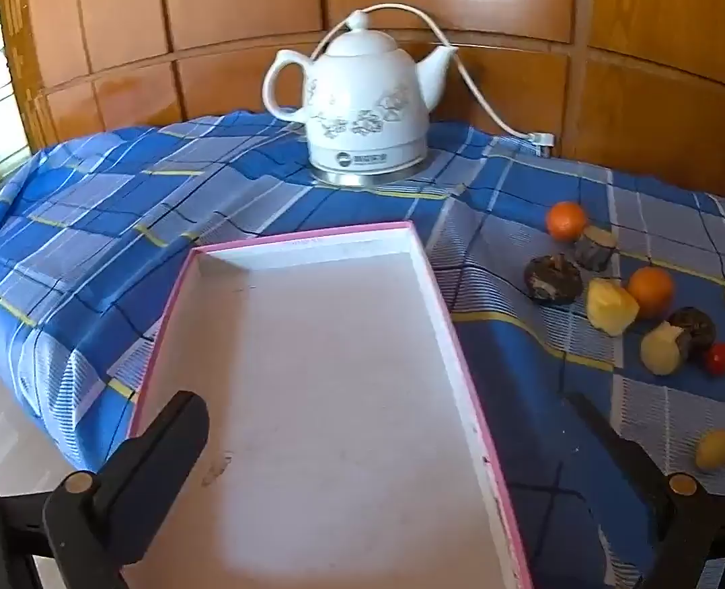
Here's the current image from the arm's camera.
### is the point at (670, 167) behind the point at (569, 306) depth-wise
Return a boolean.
True

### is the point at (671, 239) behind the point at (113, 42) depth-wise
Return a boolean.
False

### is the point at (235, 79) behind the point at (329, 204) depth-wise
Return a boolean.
True

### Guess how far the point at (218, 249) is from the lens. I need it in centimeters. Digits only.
33.0

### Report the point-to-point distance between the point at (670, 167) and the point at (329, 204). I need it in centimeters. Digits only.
48.6

